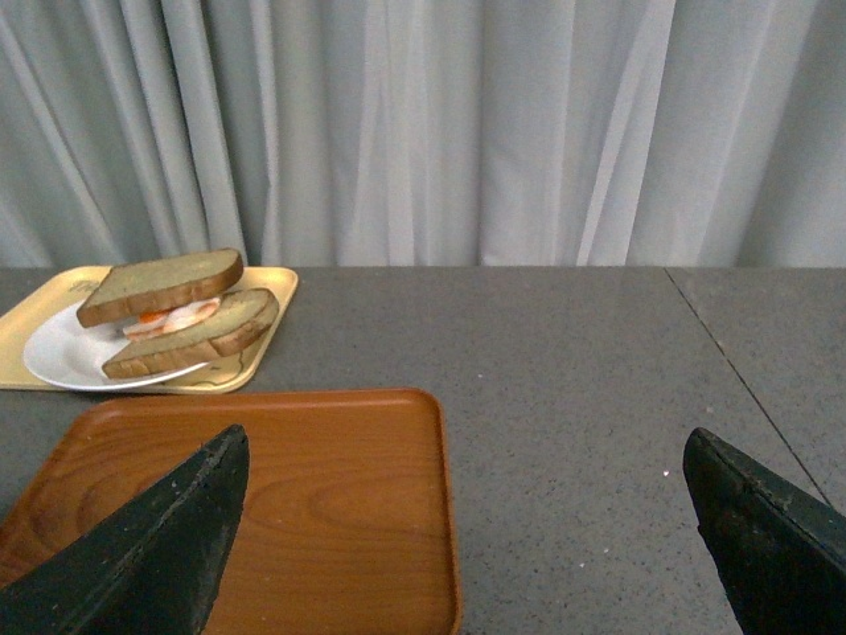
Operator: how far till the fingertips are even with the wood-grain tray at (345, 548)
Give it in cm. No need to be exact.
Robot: 15
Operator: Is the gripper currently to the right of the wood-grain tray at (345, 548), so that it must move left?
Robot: yes
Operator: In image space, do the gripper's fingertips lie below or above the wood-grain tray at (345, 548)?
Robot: above
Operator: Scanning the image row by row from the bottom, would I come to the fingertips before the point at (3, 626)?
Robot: no
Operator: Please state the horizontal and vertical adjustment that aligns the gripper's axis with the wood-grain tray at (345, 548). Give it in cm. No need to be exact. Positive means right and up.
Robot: [-6, -23]
